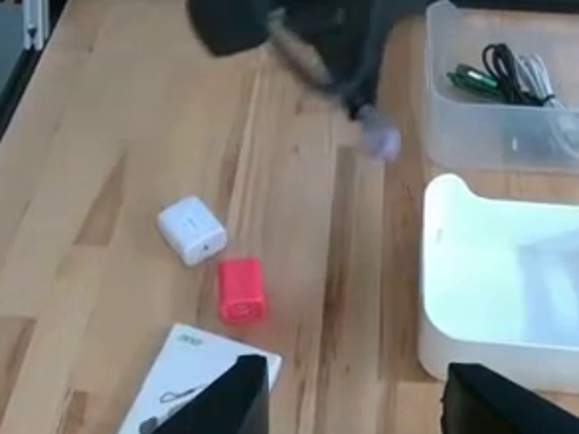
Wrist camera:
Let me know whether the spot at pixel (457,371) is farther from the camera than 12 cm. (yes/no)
no
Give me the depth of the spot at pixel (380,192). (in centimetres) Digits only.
56.3
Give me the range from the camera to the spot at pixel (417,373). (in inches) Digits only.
18.0
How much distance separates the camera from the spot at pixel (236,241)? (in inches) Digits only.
21.0
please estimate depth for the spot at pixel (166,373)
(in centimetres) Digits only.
44.5
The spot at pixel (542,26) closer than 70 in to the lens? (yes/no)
yes
